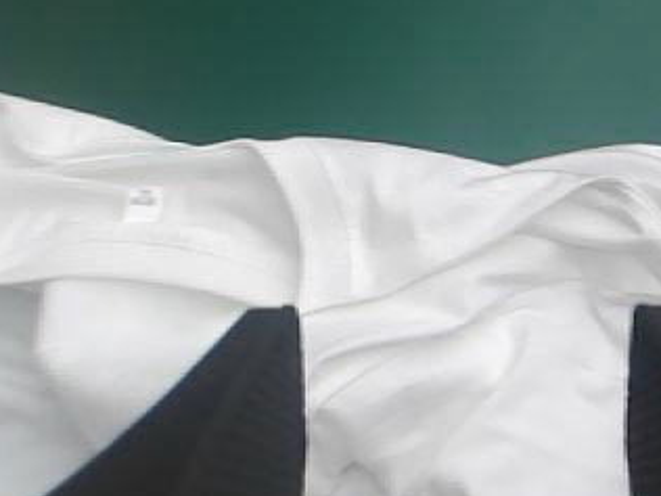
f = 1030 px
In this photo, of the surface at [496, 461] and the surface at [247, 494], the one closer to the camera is the surface at [247, 494].
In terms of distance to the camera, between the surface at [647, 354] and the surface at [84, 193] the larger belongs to the surface at [84, 193].
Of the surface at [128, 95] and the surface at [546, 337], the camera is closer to the surface at [546, 337].
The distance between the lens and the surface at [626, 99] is 481 mm.
